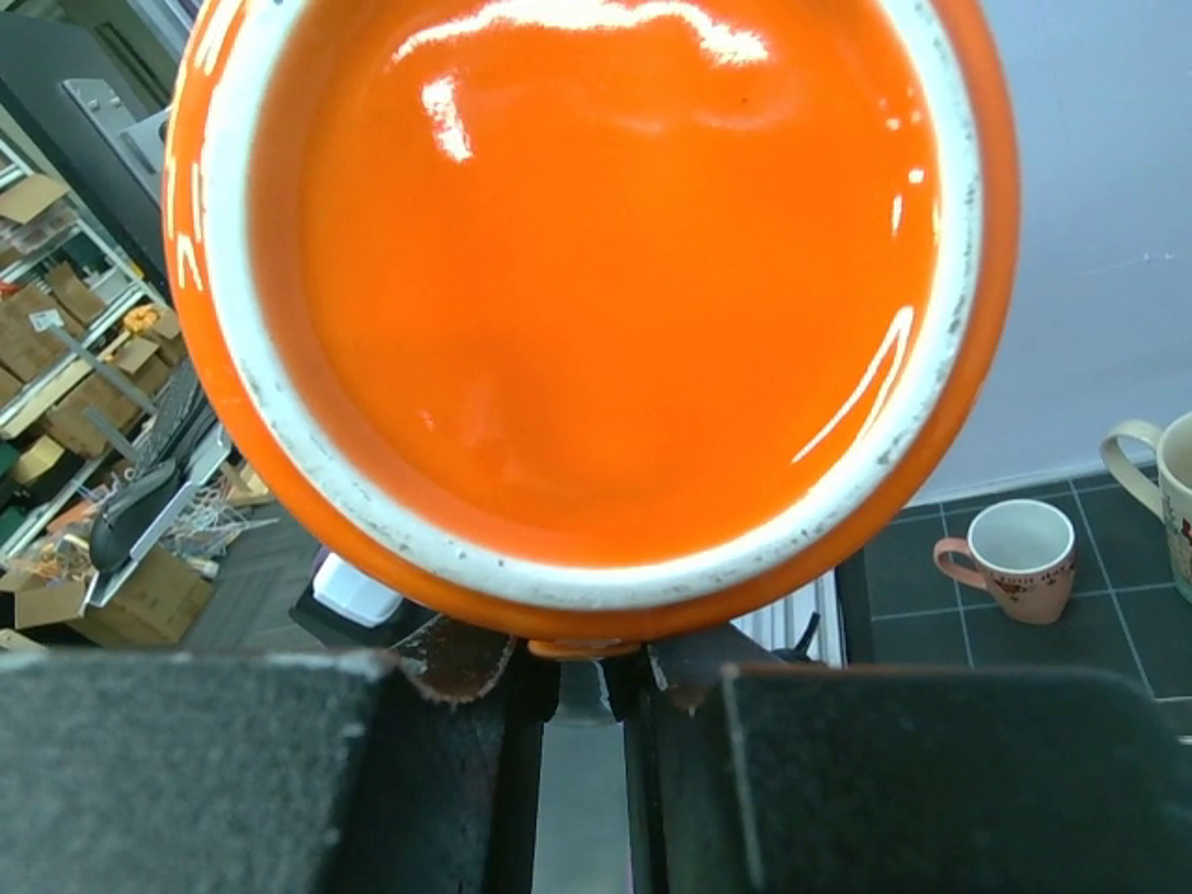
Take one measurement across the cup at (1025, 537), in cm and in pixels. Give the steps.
Physical span ≈ 7.9 cm
Edges: (989, 593), (1046, 506)
Apparent span = √((1046 − 989)² + (593 − 506)²) = 104 px
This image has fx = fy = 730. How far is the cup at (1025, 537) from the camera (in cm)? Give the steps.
Distance = focal length × physical span / apparent span = 730 × 7.9 / 104 = 55.5 cm
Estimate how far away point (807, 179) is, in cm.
7.9
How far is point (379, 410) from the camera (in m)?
0.081
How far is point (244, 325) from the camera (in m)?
0.074
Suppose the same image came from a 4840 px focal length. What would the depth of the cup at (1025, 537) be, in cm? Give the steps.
Distance = focal length × physical span / apparent span = 4840 × 7.9 / 104 = 367.7 cm
